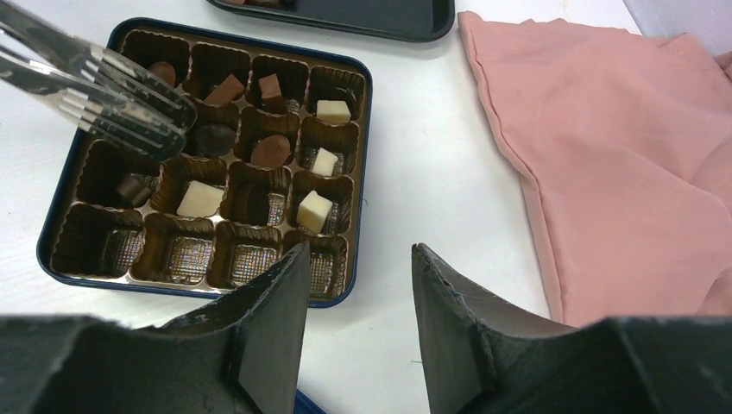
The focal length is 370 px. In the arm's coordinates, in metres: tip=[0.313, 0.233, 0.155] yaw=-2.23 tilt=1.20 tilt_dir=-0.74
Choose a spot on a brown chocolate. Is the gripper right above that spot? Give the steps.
Brown chocolate: pixel (227, 92)
Where the gripper would land: (322, 285)
Error right in the picture ≈ -0.081 m
Error up in the picture ≈ 0.144 m
Picture right, in the arm's axes = (cos(yaw), sin(yaw)) = (cos(-2.23), sin(-2.23)) = (-0.612, -0.790)
Picture up, in the arm's axes = (-sin(yaw), cos(yaw)) = (0.790, -0.612)
Move = error right * picture right + error up * picture up = -0.081 * (-0.612, -0.790) + 0.144 * (0.790, -0.612) = (0.163, -0.024) m
New position = tip + move = (0.313, 0.233) + (0.163, -0.024) = (0.476, 0.209) m
Length of the move = sqrt(0.163^2 + (-0.024)^2) = 0.165 m
Lined up (within 0.02 m)? 0.165 >= 0.02, so no
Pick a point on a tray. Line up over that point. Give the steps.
Tray: pixel (113, 246)
Where the gripper would land: (322, 285)
Error right in the picture ≈ -0.147 m
Error up in the picture ≈ 0.024 m
Picture right, in the arm's axes = (cos(yaw), sin(yaw)) = (cos(-2.23), sin(-2.23)) = (-0.612, -0.790)
Picture up, in the arm's axes = (-sin(yaw), cos(yaw)) = (0.790, -0.612)
Move = error right * picture right + error up * picture up = -0.147 * (-0.612, -0.790) + 0.024 * (0.790, -0.612) = (0.109, 0.101) m
New position = tip + move = (0.313, 0.233) + (0.109, 0.101) = (0.422, 0.334) m
Length of the move = sqrt(0.109^2 + 0.101^2) = 0.149 m
Lined up already (within 0.02 m)? 0.149 >= 0.02, so no
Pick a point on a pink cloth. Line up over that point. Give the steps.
Pink cloth: pixel (606, 99)
Where the gripper would land: (322, 285)
Error right in the picture ≈ 0.259 m
Error up in the picture ≈ 0.175 m
Picture right, in the arm's axes = (cos(yaw), sin(yaw)) = (cos(-2.23), sin(-2.23)) = (-0.612, -0.790)
Picture up, in the arm's axes = (-sin(yaw), cos(yaw)) = (0.790, -0.612)
Move = error right * picture right + error up * picture up = 0.259 * (-0.612, -0.790) + 0.175 * (0.790, -0.612) = (-0.020, -0.312) m
New position = tip + move = (0.313, 0.233) + (-0.020, -0.312) = (0.293, -0.079) m
Length of the move = sqrt((-0.020)^2 + (-0.312)^2) = 0.313 m
Lined up already (within 0.02 m)? 0.313 >= 0.02, so no
